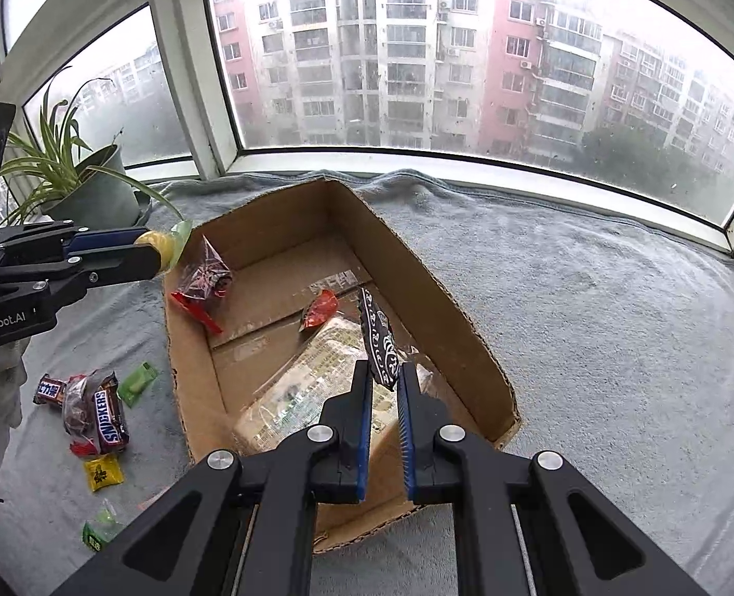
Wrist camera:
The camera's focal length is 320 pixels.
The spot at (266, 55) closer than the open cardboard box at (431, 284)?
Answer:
no
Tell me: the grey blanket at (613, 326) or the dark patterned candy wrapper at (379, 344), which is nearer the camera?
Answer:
The dark patterned candy wrapper sits closer.
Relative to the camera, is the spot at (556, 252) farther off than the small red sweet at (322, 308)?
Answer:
yes
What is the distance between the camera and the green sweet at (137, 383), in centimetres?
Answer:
Maybe 22.2 centimetres.
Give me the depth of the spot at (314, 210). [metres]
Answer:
Roughly 0.292 metres.
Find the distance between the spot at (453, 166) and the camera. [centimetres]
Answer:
Depth: 35.7 centimetres.
